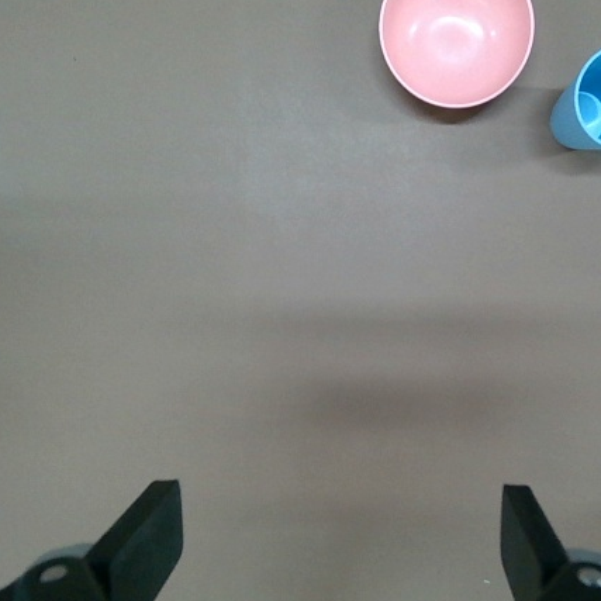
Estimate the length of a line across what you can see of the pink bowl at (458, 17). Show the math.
Actual size: about 13.2 cm
Edge pixels: (380, 33), (532, 33)
Apparent size = 532 - 380 = 152 px
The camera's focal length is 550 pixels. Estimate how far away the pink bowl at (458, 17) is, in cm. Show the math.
Distance = focal length * actual size / apparent size = 550 * 13.2 / 152 = 47.8 cm
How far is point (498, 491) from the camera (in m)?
0.58
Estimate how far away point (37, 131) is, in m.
0.53
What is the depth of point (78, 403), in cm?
56.6
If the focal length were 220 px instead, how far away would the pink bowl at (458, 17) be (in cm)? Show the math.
Distance = focal length * actual size / apparent size = 220 * 13.2 / 152 = 19.1 cm
